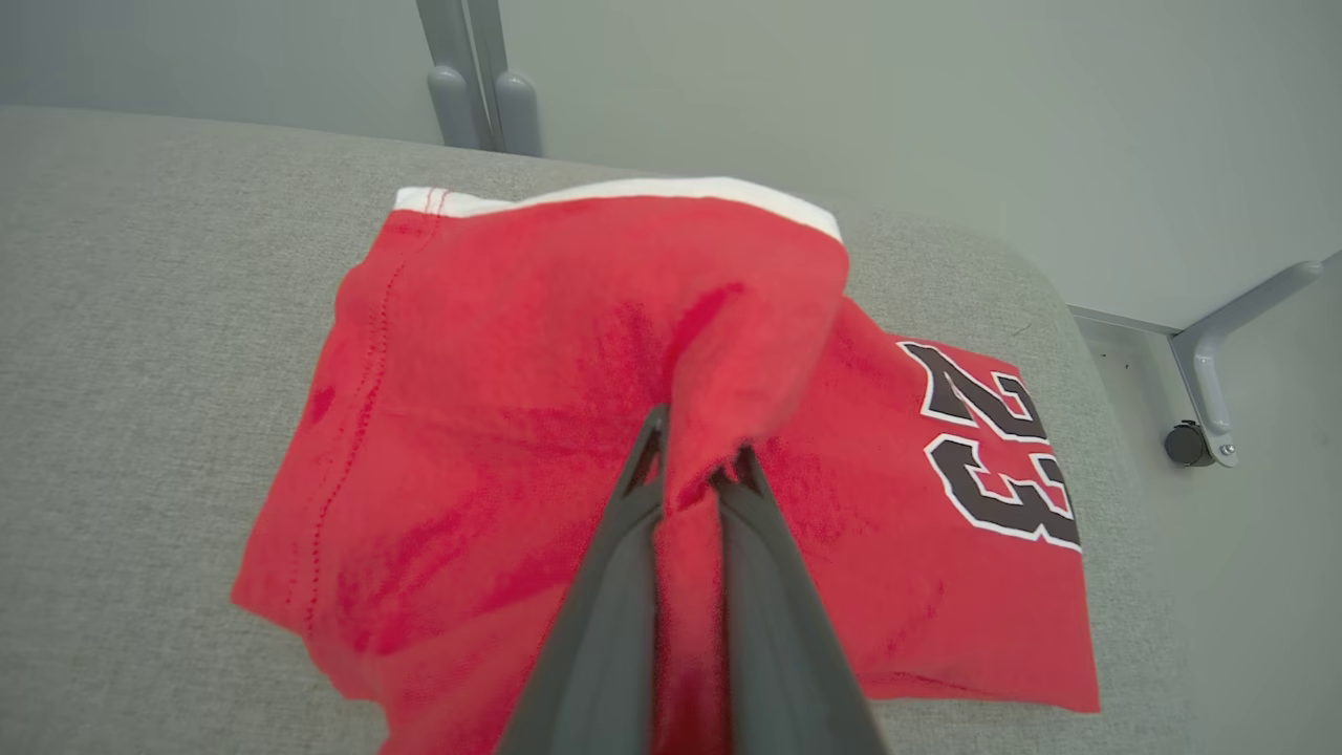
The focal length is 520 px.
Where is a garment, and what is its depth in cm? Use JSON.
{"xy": [570, 307], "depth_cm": 14.1}
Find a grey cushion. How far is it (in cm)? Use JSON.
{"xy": [189, 227], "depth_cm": 23.8}
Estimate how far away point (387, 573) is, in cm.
13.6
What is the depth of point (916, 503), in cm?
19.0
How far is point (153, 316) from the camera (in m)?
0.210
